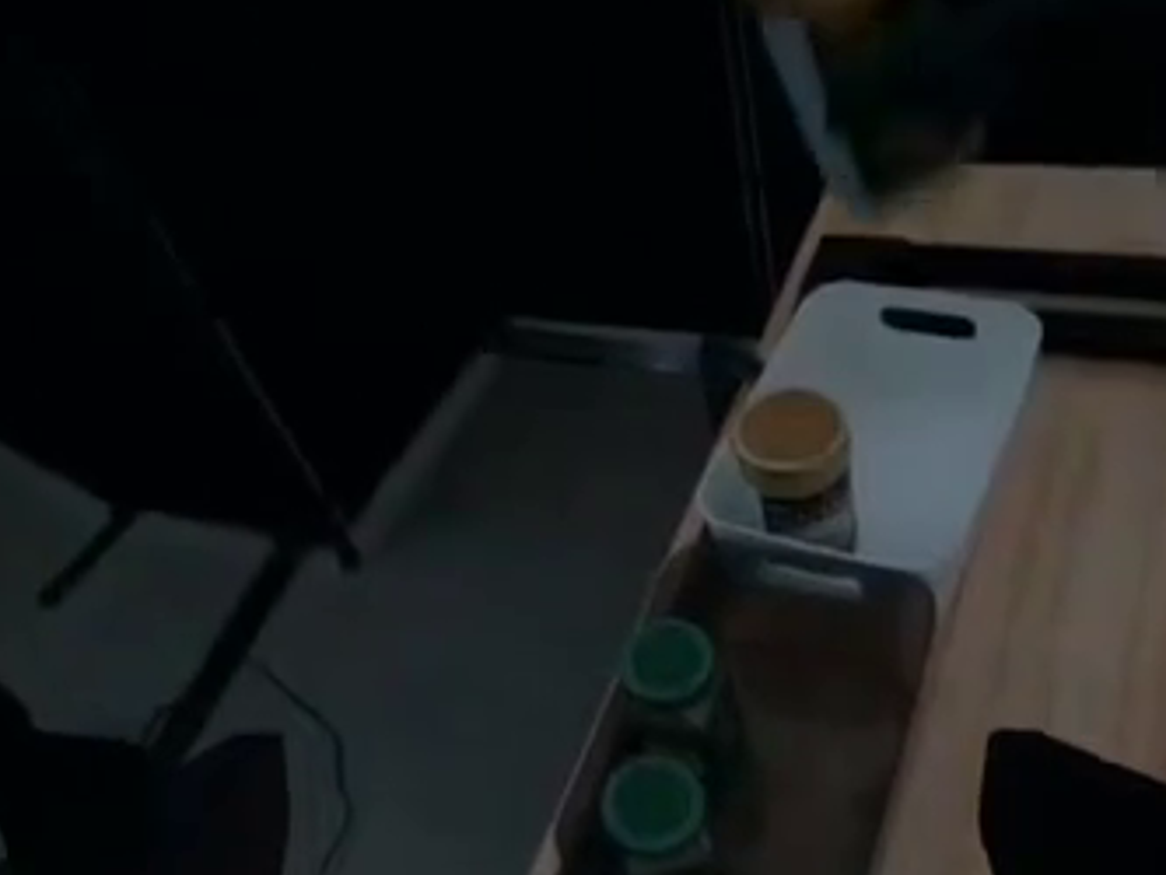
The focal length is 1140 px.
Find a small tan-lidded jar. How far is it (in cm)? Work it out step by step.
Pixel: (793, 428)
Edges: (787, 389), (799, 539)
Span in pixels = √((799 - 787)² + (539 - 389)²) = 150 px
True span ≈ 7.9 cm
Depth = focal length × true span / span in pixels = 1140 × 7.9 / 150 = 60.0 cm
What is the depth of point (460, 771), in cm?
170.7
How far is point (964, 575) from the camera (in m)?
0.639
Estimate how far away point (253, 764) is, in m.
0.096
